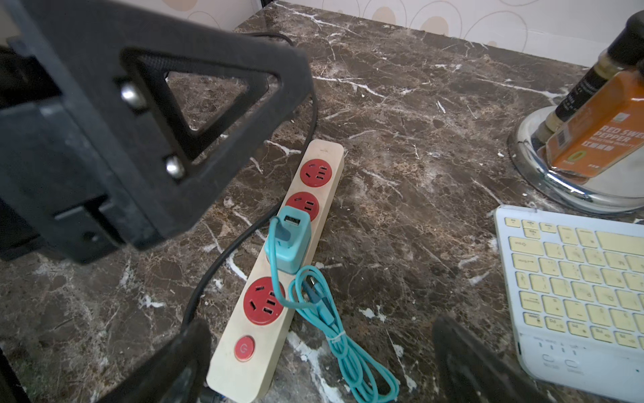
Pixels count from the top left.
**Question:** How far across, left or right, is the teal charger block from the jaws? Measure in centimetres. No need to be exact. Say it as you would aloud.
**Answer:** two centimetres left

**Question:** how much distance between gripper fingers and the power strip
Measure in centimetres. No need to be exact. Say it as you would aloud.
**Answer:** twelve centimetres

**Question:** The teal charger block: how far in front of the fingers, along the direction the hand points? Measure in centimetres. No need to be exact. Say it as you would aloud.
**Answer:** eight centimetres

